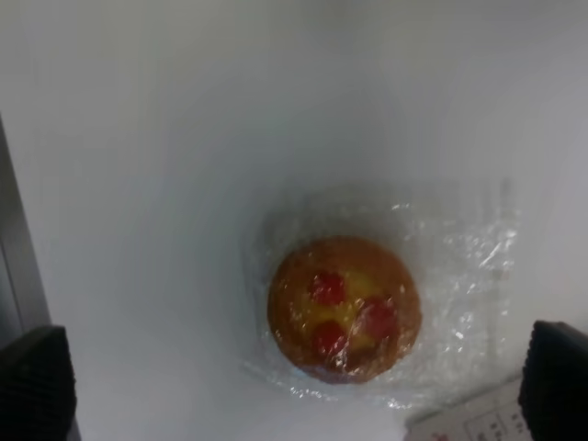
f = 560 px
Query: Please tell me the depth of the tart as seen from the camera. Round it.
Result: 26 centimetres
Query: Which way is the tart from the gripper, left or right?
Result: right
